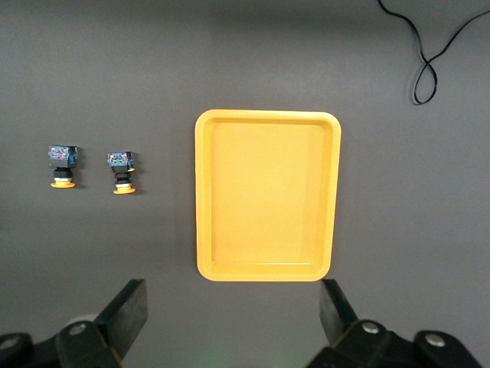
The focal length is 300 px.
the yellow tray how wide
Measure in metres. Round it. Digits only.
0.26

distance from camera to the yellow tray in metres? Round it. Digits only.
0.58

